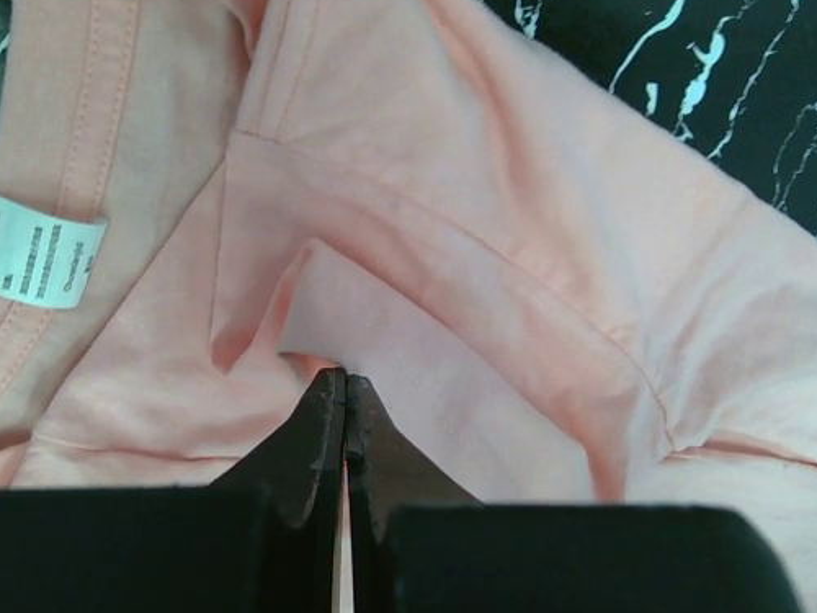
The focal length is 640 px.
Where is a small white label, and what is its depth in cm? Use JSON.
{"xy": [31, 257], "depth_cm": 16.1}
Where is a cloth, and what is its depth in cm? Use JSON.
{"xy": [340, 170], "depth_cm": 17.6}
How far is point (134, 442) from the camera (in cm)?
18.8
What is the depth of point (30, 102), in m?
0.155
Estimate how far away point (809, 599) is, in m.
0.408
